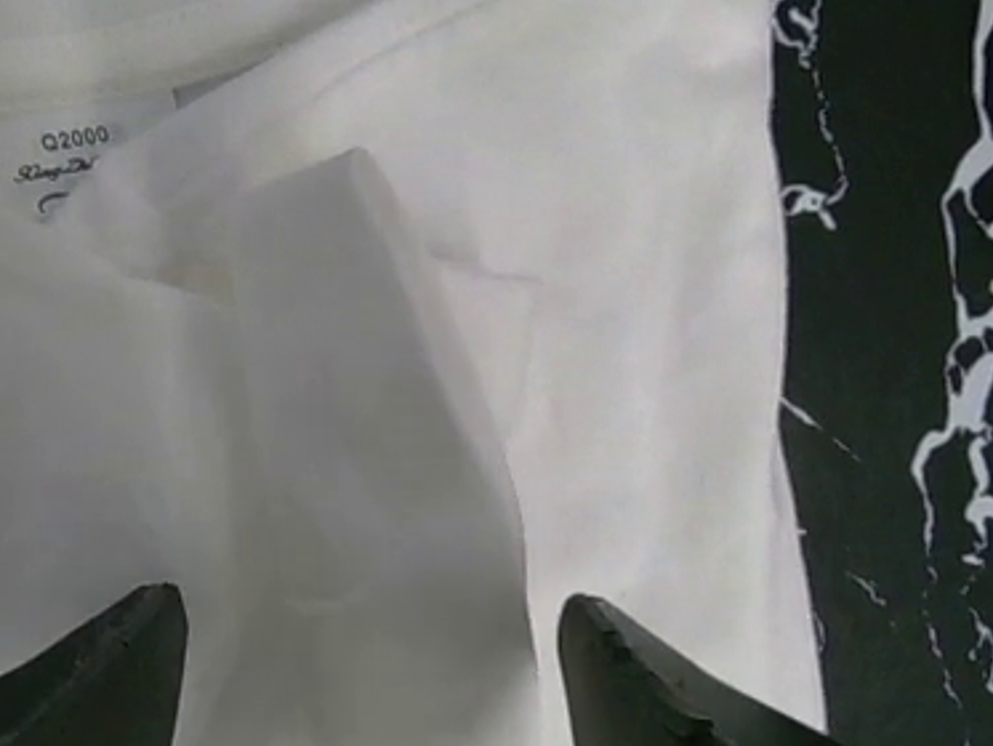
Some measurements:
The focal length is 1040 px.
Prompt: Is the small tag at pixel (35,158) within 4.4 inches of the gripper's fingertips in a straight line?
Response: Yes

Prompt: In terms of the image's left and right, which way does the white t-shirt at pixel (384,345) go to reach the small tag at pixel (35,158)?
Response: left

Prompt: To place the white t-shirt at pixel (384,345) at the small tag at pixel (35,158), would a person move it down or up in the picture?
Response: up

